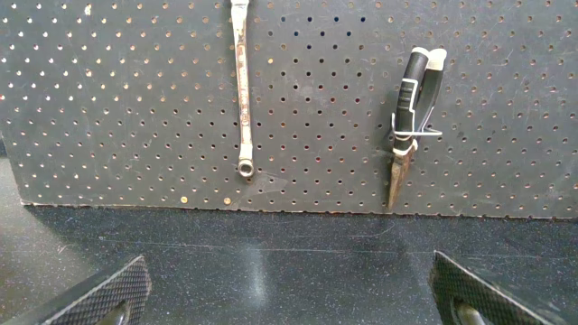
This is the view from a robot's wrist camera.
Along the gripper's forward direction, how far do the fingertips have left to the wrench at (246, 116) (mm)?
230 millimeters
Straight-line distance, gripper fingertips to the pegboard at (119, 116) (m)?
0.306 meters
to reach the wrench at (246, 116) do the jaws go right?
nope
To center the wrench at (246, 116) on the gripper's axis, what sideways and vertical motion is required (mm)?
54 millimeters left, 21 millimeters down
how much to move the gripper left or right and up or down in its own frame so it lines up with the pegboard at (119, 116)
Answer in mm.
198 millimeters left, 25 millimeters down
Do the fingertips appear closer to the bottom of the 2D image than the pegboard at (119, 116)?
yep
